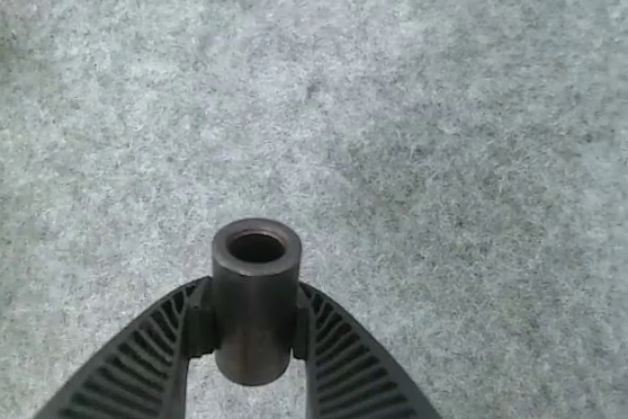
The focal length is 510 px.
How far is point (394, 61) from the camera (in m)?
0.214
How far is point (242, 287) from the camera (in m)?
0.109
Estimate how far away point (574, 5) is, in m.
0.203
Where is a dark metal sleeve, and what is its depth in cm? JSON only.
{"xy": [256, 299], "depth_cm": 11.1}
